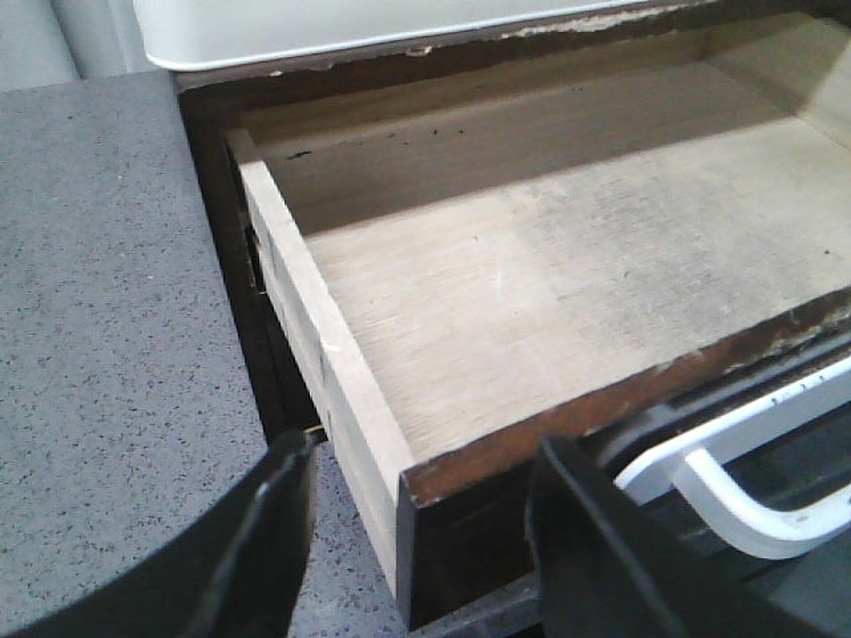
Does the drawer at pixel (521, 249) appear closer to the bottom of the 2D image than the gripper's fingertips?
no
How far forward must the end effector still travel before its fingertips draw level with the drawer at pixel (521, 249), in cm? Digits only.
19.3
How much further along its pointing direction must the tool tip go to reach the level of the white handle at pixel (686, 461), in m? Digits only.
0.028
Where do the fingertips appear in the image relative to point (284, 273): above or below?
below
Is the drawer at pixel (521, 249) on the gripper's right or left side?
right
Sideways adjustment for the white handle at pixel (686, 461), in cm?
right 5.9
